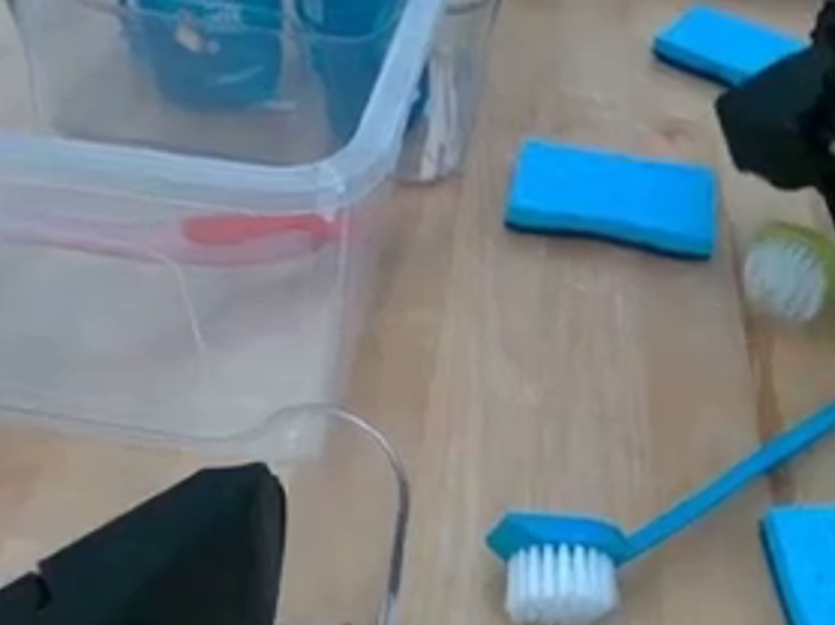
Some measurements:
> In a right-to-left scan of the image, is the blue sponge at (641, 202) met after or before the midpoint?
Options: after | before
before
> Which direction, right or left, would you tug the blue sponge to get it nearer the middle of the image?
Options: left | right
left
